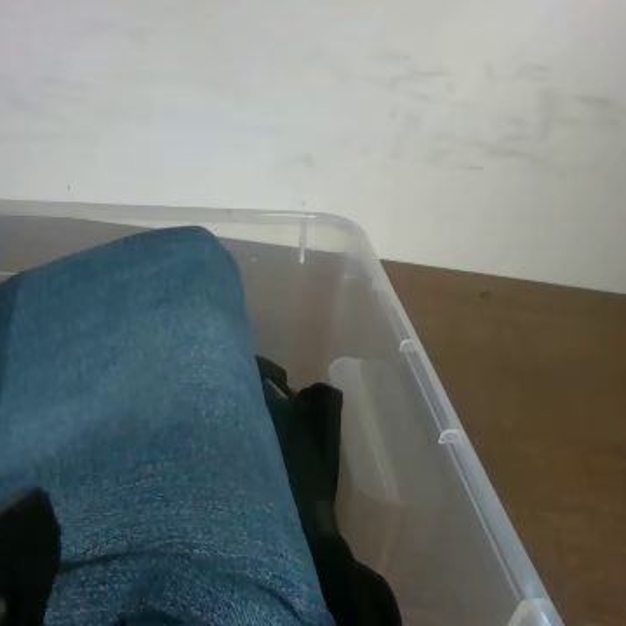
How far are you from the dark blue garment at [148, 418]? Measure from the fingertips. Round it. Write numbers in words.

Eight centimetres.

